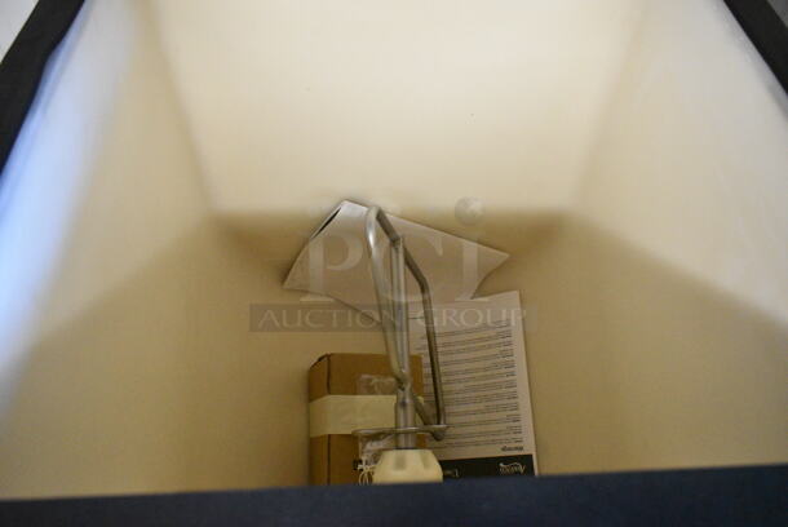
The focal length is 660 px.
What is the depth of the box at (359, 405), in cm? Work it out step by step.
Opposite edges: (354, 353), (354, 483)
Physical span ≈ 13.0 cm
Span in the image = 483 - 353 = 130 px
Depth = focal length · physical span / span in the image = 660 · 13.0 / 130 = 66.0 cm
